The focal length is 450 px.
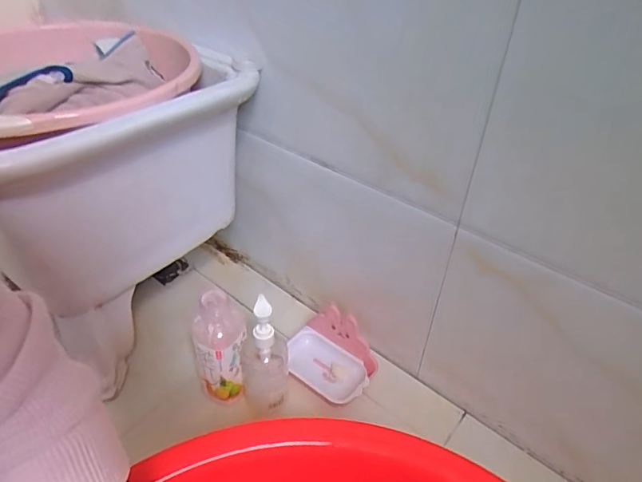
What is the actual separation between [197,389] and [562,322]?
0.55 m

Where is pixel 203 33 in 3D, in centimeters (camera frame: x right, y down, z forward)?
(-18.5, -32.5, 70.6)

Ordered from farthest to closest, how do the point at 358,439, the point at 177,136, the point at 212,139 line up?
the point at 212,139, the point at 177,136, the point at 358,439

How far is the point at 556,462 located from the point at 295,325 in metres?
0.44

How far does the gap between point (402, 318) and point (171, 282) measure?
44.9cm

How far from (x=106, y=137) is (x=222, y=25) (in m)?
0.32

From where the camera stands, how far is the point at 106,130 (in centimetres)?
43.0

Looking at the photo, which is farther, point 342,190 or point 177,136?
point 342,190

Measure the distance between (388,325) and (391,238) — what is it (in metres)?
0.16

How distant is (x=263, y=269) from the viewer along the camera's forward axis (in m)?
0.87

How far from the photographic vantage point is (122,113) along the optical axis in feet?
1.47

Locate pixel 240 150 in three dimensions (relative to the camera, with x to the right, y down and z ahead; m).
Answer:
(-0.133, -0.151, 0.747)

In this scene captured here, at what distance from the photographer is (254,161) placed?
29.05 inches

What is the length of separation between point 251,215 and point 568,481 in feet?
2.02

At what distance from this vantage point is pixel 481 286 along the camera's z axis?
552 millimetres

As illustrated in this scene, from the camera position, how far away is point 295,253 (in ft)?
2.59

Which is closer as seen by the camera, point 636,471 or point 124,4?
point 636,471

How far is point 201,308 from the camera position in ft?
1.89

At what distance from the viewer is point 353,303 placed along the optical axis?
2.420ft

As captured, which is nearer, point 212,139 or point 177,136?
point 177,136

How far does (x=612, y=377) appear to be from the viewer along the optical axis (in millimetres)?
500

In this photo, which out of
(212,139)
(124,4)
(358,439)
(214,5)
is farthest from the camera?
(124,4)

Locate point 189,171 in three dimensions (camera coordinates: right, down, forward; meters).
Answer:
(-0.160, -0.085, 0.547)
